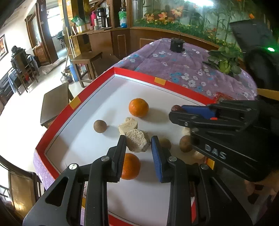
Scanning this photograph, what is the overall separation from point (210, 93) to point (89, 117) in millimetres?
299

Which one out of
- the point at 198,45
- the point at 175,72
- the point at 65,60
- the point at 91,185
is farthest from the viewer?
the point at 65,60

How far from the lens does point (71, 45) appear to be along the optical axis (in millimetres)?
1332

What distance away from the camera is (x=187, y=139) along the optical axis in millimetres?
142

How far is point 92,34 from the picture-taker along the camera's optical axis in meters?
1.092

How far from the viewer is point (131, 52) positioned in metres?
1.345

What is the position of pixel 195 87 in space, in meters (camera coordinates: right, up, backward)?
(0.154, 0.070, -0.254)

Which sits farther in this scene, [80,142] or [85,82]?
[85,82]

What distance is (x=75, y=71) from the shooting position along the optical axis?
1.242 m

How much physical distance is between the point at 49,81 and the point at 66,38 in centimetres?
98.8

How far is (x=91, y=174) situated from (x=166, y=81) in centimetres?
21.6

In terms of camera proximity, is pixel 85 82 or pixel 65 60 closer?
pixel 85 82

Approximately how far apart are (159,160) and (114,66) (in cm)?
30.7

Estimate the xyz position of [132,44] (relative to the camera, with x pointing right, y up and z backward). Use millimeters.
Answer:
(-72, 937, -1235)

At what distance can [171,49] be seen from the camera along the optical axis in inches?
16.43

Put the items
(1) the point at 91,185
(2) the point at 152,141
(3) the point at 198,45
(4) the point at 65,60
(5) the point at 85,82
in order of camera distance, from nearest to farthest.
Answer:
(1) the point at 91,185
(2) the point at 152,141
(3) the point at 198,45
(5) the point at 85,82
(4) the point at 65,60

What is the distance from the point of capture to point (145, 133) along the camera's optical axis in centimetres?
12.1

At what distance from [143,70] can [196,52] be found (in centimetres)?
38.4

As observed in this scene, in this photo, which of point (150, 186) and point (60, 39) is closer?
point (150, 186)

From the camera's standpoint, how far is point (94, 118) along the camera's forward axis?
0.609 ft

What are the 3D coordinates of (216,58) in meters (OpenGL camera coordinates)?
(0.297, 0.208, -0.287)

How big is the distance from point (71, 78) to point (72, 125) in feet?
5.792

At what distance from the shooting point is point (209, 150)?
6.6 cm
